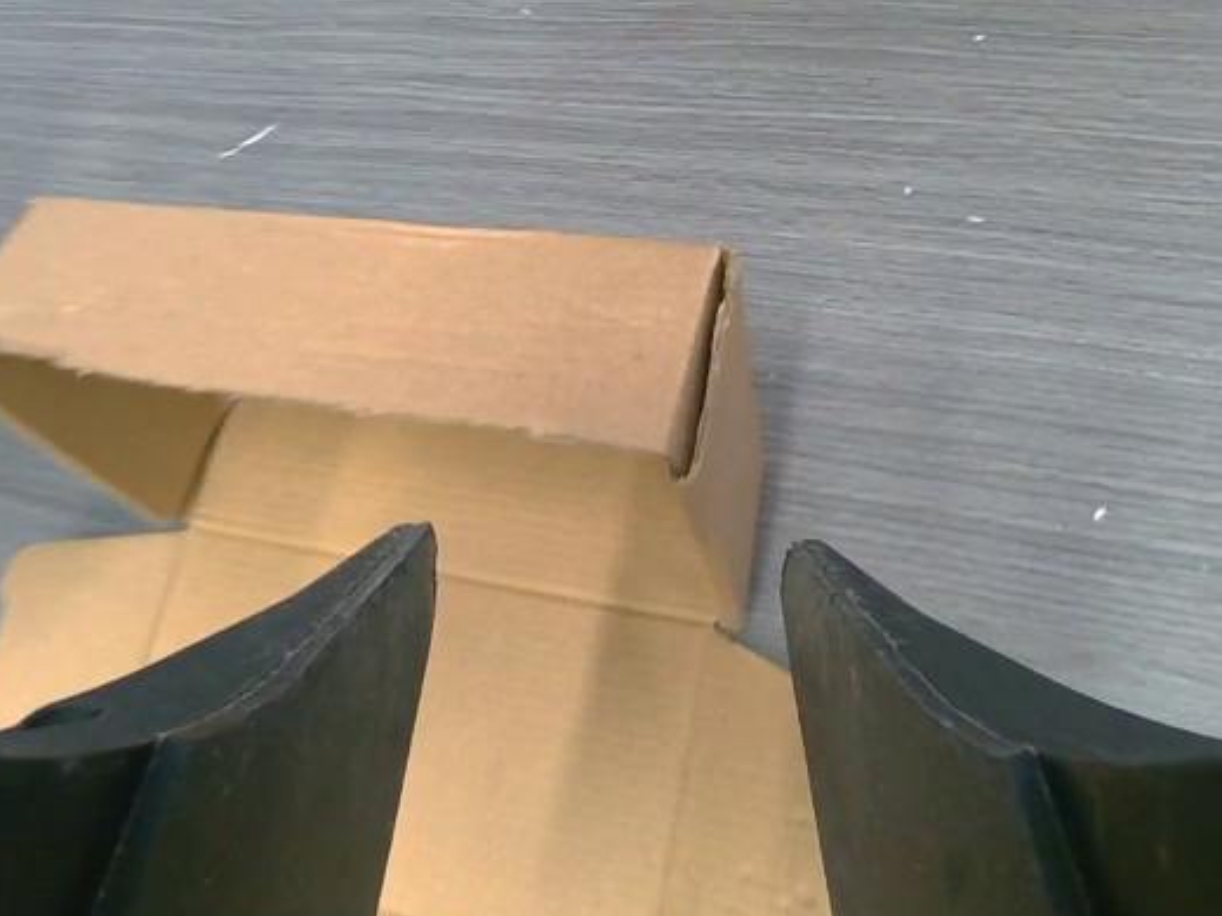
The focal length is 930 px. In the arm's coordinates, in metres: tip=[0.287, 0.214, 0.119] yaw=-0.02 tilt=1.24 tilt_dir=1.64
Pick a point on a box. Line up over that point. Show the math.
Box: at (286, 385)
Going straight down, the gripper lands at: (709, 644)
Offset right in the image ≈ -0.067 m
Offset up in the image ≈ 0.038 m
Image right, in the arm's axes = (cos(yaw), sin(yaw)) = (cos(-0.02), sin(-0.02)) = (1.000, -0.020)
Image up, in the arm's axes = (-sin(yaw), cos(yaw)) = (0.020, 1.000)
Move = offset right * image right + offset up * image up = -0.067 * (1.000, -0.020) + 0.038 * (0.020, 1.000) = (-0.066, 0.039) m
Target = tip + move = (0.287, 0.214) + (-0.066, 0.039) = (0.221, 0.253) m
Length of the move = sqrt((-0.066)^2 + 0.039^2) = 0.077 m
Lined up before moving (within 0.02 m)? 0.077 >= 0.02, so no
